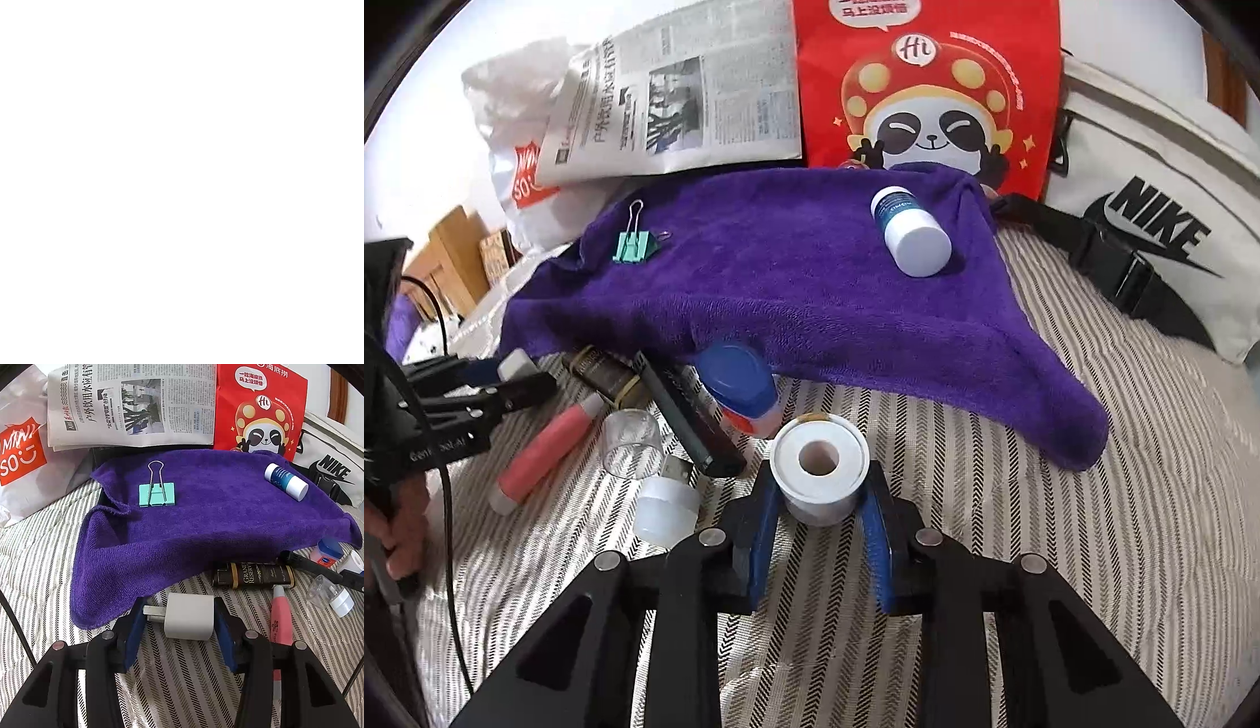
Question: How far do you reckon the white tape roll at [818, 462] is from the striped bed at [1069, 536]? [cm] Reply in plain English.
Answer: Best guess: 10.2 centimetres.

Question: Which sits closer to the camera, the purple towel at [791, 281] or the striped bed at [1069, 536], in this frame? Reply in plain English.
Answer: Looks like the striped bed.

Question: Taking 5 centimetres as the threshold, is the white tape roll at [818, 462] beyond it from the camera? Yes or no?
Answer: yes

